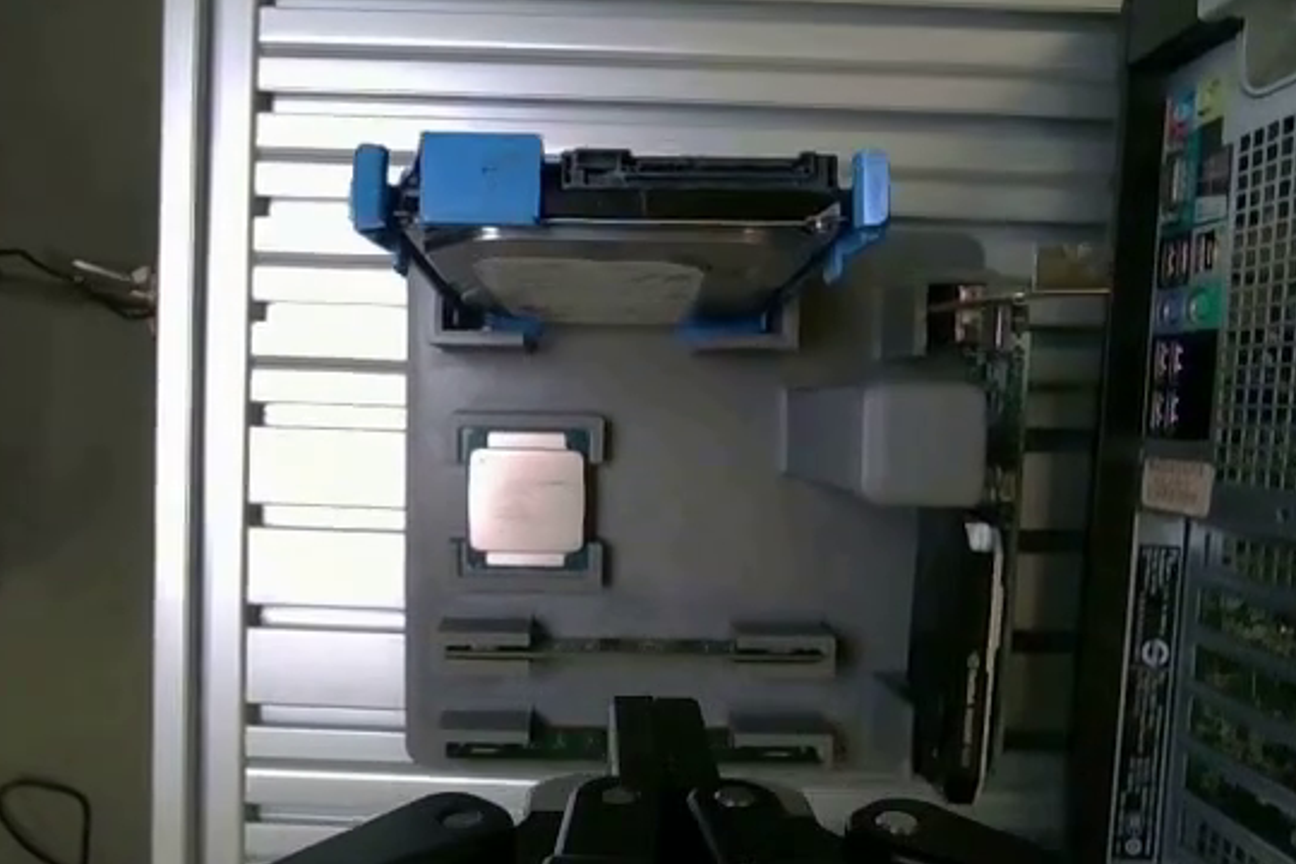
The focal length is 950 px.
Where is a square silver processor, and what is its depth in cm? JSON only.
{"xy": [526, 495], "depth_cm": 34.6}
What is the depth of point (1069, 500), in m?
0.364
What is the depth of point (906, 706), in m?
0.329
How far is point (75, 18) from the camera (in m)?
1.207
